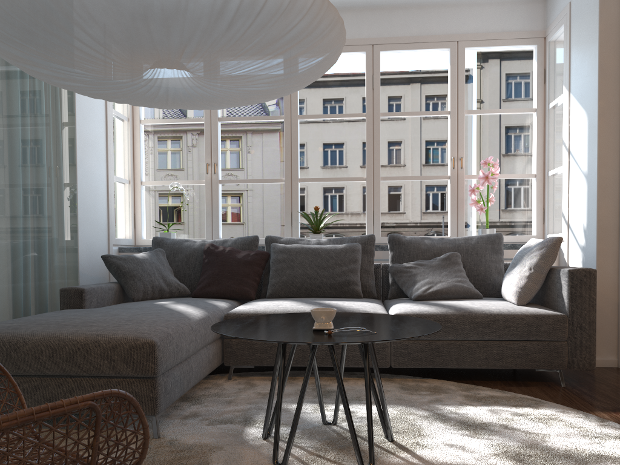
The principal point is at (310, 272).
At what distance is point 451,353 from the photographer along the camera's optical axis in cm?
296

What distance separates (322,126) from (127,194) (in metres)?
41.7

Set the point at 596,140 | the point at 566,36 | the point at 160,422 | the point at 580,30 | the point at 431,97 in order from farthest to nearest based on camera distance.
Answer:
the point at 431,97 > the point at 566,36 > the point at 580,30 > the point at 596,140 > the point at 160,422

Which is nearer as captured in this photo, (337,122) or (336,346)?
(336,346)

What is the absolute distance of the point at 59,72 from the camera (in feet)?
7.01

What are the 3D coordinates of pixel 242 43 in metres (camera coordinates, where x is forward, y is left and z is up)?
(1.88, 0.24, 0.80)

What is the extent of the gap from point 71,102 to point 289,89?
1983 mm

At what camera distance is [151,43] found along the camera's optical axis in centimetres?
183

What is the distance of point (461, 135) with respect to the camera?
4398mm

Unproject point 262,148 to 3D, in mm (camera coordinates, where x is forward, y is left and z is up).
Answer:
(60508, 5371, 14027)

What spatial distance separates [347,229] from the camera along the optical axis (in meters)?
59.4

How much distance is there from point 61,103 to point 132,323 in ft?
6.41

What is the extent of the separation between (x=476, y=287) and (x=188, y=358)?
210cm

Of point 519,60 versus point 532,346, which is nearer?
point 532,346

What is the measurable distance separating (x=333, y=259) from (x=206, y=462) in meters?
2.07

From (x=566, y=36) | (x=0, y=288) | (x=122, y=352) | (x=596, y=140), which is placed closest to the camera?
(x=122, y=352)

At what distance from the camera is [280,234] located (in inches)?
2383

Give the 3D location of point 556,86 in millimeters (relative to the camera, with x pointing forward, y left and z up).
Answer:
(25230, -11598, 8788)

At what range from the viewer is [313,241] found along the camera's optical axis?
3.98m

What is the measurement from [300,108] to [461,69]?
58.2 m

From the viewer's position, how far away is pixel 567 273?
2.92 meters

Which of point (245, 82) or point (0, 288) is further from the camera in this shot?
point (0, 288)

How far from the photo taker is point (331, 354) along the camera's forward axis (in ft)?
6.01
